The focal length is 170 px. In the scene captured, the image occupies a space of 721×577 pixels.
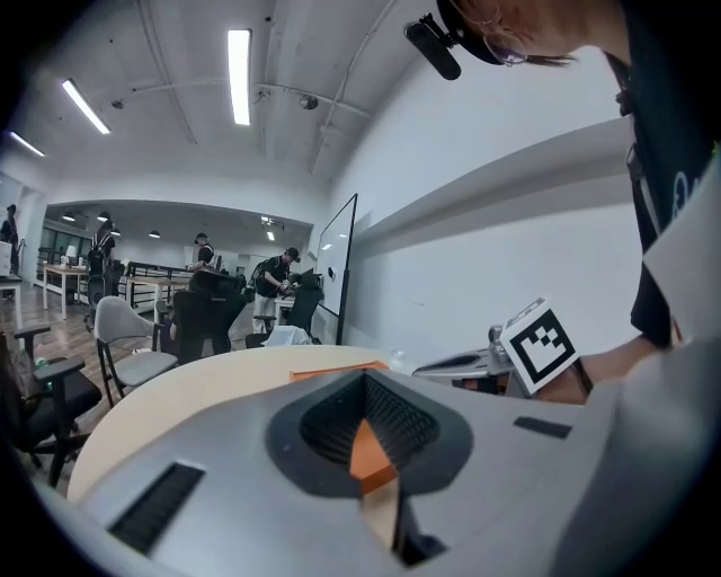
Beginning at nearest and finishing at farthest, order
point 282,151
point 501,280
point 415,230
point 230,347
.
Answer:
point 501,280 → point 415,230 → point 230,347 → point 282,151

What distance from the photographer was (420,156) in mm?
743

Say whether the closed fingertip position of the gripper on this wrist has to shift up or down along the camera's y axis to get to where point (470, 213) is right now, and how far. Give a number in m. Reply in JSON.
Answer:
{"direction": "up", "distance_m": 0.386}

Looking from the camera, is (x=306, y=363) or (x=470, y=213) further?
(x=470, y=213)

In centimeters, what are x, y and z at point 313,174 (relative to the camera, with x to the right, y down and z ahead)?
(-92.5, -216.9, 282.6)

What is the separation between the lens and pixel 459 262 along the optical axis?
69.8 centimetres

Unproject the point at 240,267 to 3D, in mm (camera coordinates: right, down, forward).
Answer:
(-3868, -639, 4717)

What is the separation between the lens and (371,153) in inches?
54.22

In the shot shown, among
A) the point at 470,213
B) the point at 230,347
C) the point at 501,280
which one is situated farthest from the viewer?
the point at 230,347

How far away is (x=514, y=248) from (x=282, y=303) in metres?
2.37

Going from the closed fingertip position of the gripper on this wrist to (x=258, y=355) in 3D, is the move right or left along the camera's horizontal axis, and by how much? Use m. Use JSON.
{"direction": "left", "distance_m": 0.386}

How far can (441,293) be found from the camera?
2.536ft

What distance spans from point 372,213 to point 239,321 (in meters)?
3.66

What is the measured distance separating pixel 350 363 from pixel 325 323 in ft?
6.61

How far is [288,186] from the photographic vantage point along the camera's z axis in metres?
2.69

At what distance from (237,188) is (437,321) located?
3.48 meters

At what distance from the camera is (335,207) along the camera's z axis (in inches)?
92.12

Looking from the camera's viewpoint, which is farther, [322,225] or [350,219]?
[322,225]

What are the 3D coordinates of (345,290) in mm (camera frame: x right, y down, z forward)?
(-111, 16, 1102)

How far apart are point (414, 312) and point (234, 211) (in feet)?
10.84

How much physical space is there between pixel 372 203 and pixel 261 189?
2473 millimetres

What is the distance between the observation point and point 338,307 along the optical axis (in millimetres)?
1172

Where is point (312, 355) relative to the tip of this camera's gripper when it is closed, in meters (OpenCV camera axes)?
(-0.210, 0.224, 0.542)

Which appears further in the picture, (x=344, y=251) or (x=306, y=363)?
(x=344, y=251)

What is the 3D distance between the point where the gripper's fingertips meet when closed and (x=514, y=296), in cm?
62.6

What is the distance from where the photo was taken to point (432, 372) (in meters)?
0.19

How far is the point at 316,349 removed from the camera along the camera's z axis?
717 mm
